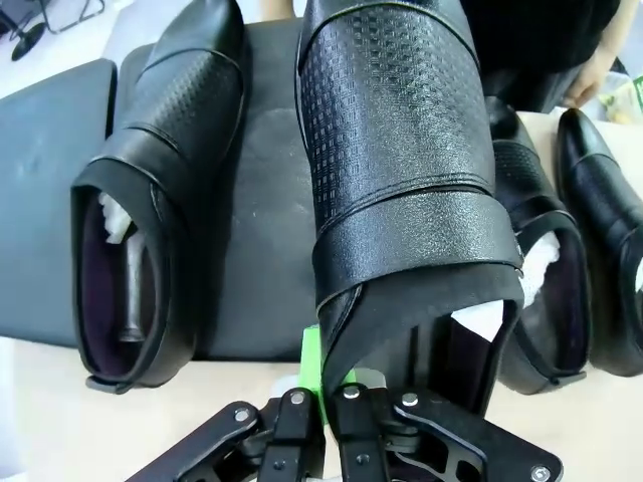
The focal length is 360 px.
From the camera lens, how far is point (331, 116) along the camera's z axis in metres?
0.127

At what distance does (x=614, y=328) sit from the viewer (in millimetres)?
231

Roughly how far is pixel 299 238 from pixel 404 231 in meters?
0.144

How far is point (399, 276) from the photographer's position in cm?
10.3

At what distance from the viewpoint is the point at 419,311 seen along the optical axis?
0.329ft

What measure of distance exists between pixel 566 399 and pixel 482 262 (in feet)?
0.982

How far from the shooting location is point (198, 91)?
189 mm

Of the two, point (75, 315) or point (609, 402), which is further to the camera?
point (609, 402)

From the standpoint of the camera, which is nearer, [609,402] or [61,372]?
[609,402]

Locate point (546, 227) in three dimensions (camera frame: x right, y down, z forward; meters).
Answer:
(0.153, -0.014, 0.217)

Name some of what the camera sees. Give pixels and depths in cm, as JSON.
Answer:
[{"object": "held shoe", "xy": [401, 150], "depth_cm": 11.3}, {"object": "placed shoe", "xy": [161, 201], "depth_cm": 16.2}]

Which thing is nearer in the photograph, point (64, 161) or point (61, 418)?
point (64, 161)

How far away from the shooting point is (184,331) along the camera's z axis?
0.192 meters

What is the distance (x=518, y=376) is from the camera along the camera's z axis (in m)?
0.229

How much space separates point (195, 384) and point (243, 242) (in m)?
0.157

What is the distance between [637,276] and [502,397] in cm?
16.2

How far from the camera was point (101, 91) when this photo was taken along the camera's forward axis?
24.4cm

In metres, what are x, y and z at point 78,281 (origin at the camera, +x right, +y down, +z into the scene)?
(-0.137, 0.019, 0.172)
